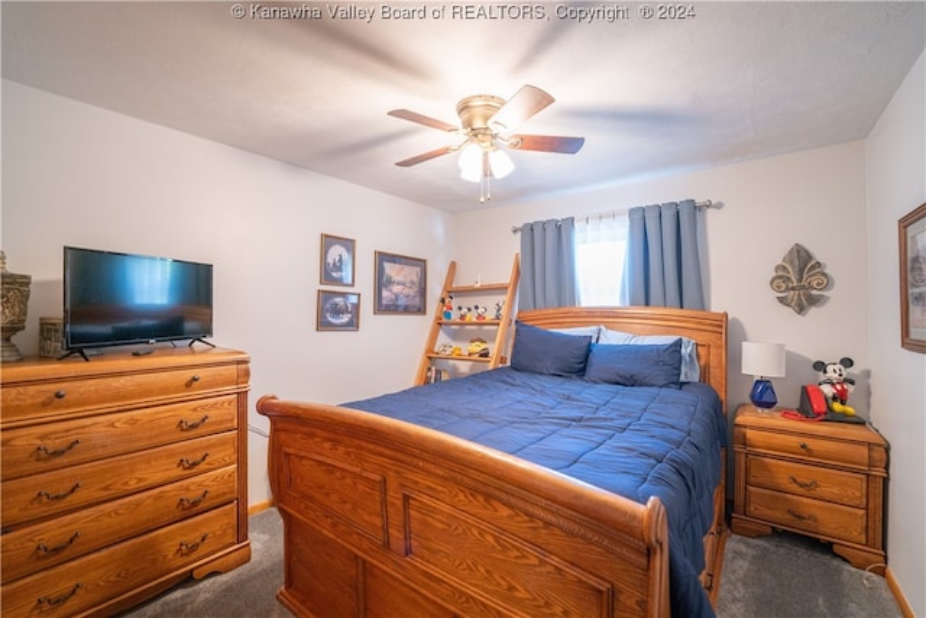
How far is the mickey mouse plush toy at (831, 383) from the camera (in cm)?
231.1
